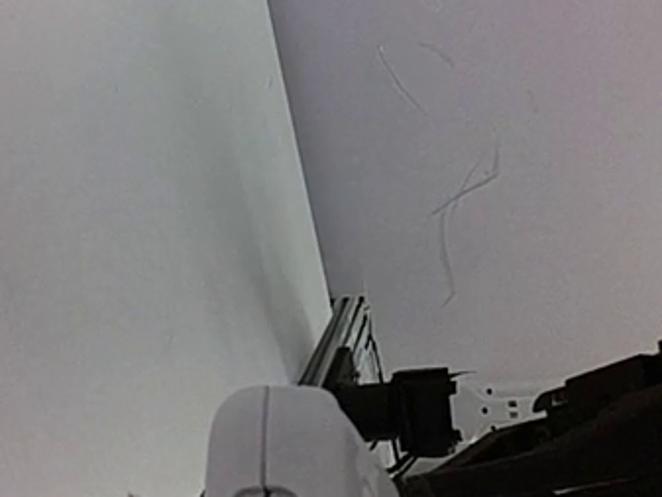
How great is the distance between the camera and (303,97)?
2.496ft

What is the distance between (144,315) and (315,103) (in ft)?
1.426

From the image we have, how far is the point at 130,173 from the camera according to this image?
15.61 inches

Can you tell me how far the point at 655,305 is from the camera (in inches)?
30.50

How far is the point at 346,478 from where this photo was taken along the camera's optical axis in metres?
0.066

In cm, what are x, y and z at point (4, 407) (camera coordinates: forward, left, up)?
(26.5, 14.1, -7.3)

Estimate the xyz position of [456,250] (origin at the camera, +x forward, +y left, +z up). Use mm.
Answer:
(802, -152, -3)

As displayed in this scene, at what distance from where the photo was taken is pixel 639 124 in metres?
0.708

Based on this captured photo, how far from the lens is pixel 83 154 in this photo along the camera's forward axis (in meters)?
0.349

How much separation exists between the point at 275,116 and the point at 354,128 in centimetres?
11.4

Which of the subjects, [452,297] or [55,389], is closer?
[55,389]

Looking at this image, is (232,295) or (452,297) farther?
(452,297)

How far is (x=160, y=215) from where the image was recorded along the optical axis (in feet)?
1.404

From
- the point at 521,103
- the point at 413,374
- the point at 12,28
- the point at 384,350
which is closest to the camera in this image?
the point at 12,28

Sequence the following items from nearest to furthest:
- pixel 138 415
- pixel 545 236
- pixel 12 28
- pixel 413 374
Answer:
pixel 12 28, pixel 138 415, pixel 413 374, pixel 545 236

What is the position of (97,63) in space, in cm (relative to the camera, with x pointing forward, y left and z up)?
(36.7, 13.8, 10.7)

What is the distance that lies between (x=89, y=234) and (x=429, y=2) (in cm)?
51.0

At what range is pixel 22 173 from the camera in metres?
0.297

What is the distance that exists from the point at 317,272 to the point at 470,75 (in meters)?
0.284

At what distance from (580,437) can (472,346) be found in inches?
28.86

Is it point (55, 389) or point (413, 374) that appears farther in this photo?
point (413, 374)

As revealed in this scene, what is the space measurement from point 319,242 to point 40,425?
1.835 feet

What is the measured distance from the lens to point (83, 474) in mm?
311
